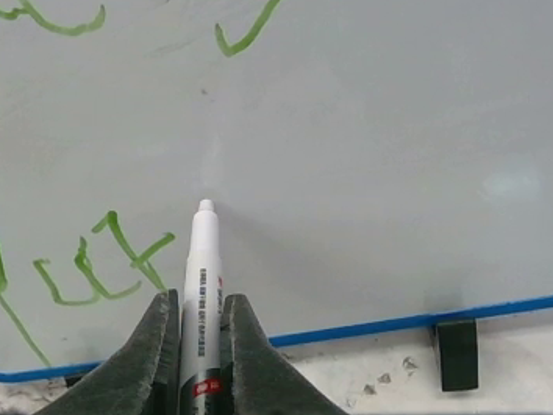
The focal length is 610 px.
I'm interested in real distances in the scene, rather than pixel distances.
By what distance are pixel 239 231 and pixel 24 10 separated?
0.300 feet

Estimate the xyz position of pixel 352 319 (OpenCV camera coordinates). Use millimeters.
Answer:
(28, 41, 226)

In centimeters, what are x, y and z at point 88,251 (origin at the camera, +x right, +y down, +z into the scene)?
(-6.5, 1.5, 20.7)

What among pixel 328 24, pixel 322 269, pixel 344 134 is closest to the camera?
pixel 328 24

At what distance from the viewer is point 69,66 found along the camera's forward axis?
0.164m

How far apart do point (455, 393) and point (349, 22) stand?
0.147 meters

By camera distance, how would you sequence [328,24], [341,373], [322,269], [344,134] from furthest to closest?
[341,373]
[322,269]
[344,134]
[328,24]

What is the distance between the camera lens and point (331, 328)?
0.230 metres

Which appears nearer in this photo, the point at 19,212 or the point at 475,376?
the point at 19,212

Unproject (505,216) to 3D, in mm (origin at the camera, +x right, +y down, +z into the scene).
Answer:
(71, 3, 197)

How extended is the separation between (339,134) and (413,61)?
2.8 centimetres

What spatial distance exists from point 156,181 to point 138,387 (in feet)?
0.351

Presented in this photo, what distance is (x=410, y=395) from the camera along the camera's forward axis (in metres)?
0.234

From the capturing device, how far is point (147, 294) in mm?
220

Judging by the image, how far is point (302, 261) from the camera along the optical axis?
0.209 meters

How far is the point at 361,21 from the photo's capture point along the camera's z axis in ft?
0.512

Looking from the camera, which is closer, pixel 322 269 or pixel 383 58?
pixel 383 58

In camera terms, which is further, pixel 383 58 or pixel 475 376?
pixel 475 376

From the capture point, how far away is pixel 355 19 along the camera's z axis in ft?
0.511

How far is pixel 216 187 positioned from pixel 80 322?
3.39 inches

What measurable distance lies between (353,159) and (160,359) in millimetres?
100

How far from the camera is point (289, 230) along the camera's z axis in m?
0.200

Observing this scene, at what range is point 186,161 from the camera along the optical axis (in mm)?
184
